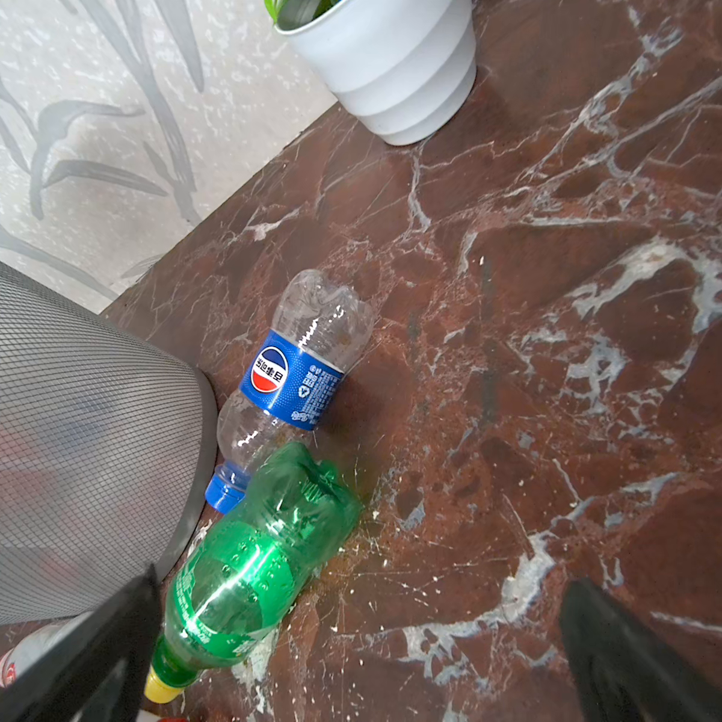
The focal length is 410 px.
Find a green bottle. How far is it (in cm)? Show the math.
Pixel: (254, 563)
Edge pixels: (196, 548), (284, 615)
Size in pixels = √((284 − 196)² + (615 − 548)²) = 111 px
True size ≈ 5.8 cm
Depth = focal length × true size / size in pixels = 410 × 5.8 / 111 = 21.4 cm
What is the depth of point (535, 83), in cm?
28.1
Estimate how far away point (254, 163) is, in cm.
49.8
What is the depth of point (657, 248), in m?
0.199
